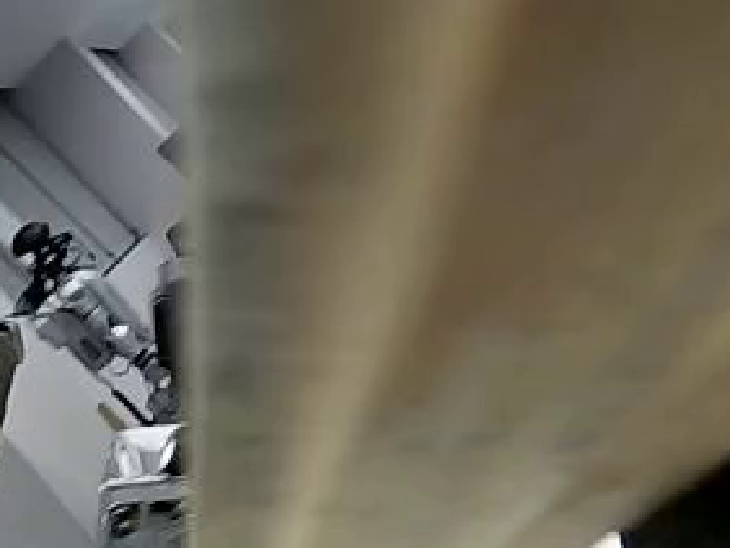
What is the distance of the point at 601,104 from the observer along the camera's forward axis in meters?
0.05

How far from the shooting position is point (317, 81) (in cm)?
4.9

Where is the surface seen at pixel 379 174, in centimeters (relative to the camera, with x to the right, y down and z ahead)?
(0.1, -0.7, 5.2)

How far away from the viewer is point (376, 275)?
0.06 meters

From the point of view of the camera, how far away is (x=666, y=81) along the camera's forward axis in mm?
48

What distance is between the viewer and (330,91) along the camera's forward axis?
49mm

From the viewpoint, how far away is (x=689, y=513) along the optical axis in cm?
7.3

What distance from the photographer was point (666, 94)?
0.160 ft

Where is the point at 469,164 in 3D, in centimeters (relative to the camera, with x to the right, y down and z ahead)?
(0.7, -0.7, 5.1)

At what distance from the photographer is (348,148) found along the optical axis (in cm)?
5.1

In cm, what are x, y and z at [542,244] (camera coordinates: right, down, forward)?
(1.2, -0.2, 5.4)

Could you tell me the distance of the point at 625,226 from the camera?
5.4 cm
